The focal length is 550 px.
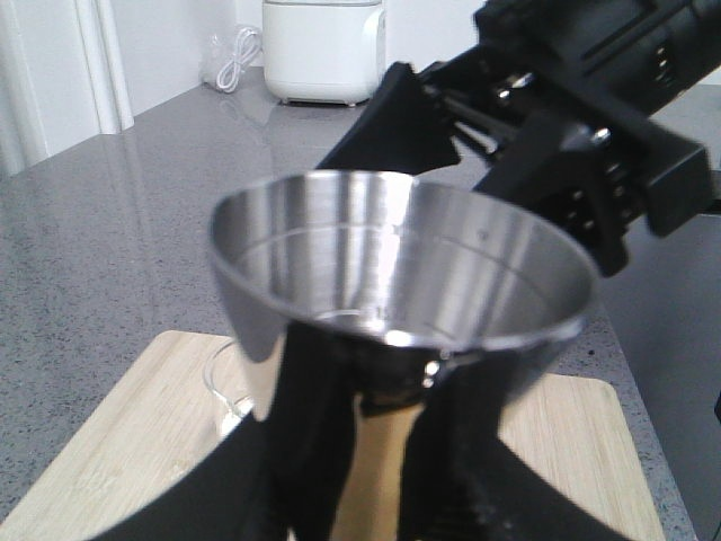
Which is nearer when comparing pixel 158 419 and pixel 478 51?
pixel 478 51

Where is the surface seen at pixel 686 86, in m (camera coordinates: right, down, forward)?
(0.113, -0.056, 0.195)

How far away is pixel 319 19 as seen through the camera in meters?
0.908

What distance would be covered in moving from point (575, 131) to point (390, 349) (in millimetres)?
126

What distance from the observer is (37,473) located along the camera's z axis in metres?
0.279

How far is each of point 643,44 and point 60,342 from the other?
37.3 cm

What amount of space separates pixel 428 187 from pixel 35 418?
0.314 m

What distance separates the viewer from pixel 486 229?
8.4 cm

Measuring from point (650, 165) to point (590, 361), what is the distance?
24.7 centimetres

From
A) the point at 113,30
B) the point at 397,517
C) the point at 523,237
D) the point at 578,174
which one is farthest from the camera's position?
the point at 113,30

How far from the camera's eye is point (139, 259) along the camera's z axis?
476mm

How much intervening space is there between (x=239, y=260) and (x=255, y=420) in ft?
0.097

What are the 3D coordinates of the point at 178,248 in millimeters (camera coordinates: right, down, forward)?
(-163, 1, 496)

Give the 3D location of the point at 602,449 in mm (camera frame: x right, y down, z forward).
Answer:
(120, 100, 279)

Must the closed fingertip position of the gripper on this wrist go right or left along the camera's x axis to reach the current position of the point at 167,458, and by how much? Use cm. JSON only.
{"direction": "left", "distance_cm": 9.3}

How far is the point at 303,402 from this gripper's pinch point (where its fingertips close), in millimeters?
70

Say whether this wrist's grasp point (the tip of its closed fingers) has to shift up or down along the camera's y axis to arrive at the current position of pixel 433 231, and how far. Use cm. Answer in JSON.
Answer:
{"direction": "up", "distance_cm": 3.6}

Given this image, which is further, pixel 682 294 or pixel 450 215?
pixel 682 294

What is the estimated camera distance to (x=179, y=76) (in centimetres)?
101.4

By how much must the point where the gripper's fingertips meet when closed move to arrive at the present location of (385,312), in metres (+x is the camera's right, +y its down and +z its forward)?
(0.005, -0.022, -0.024)

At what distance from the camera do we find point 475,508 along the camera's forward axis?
6.7 centimetres

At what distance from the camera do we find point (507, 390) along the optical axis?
0.050 m

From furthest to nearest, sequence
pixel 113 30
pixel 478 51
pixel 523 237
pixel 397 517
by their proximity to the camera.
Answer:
1. pixel 113 30
2. pixel 478 51
3. pixel 523 237
4. pixel 397 517

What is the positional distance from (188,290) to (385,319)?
1.211 feet

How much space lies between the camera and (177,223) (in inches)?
21.30

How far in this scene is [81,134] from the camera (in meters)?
0.766

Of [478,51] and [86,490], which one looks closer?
[478,51]
